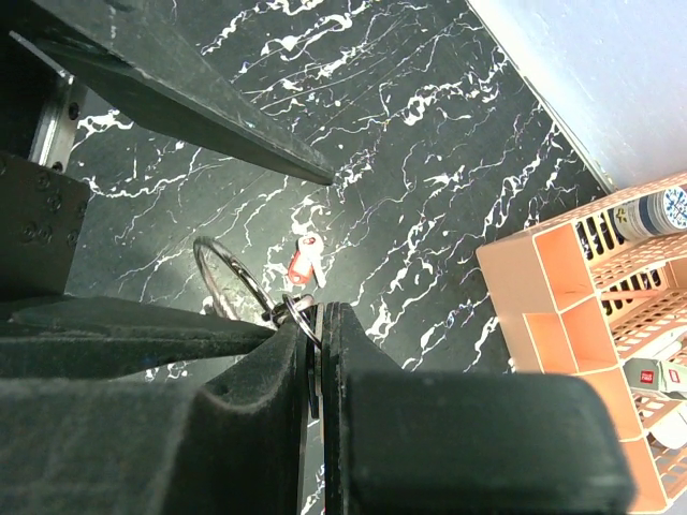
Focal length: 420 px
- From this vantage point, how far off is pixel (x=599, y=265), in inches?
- 22.1 in
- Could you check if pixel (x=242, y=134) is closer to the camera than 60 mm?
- no
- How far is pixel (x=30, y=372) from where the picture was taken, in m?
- 0.090 m
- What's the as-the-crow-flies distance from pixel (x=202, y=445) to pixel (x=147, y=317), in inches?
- 3.6 in
